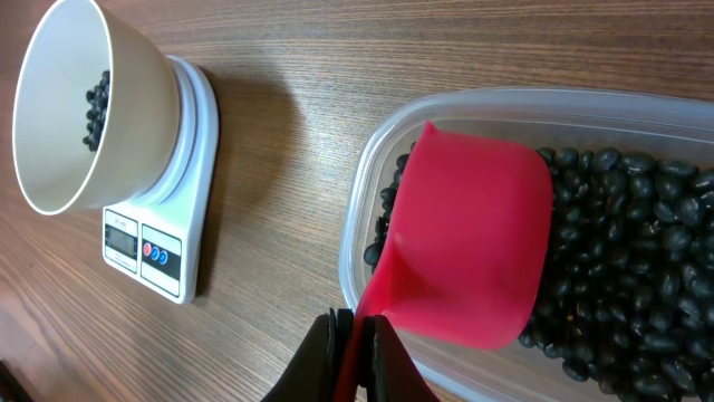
Input: To center the white bowl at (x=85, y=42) on the gripper's axis, what sideways and vertical motion is required (centimeters)? A rough figure will do.
Output: 23 cm to the left and 7 cm up in the gripper's frame.
Input: Does the TCP fall short of the white bowl after 40 cm along its heading? Yes or no?
Output: No.
Input: How far does the white scale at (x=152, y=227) sit from the gripper fingertips (centimeters)? A rough figure will do.
Output: Around 31 cm to the white scale.
Input: Looking at this frame, how far are the fingertips from the scoop at (x=452, y=289) (centimeters)? A rough figure will do.
Output: About 5 cm straight-line.
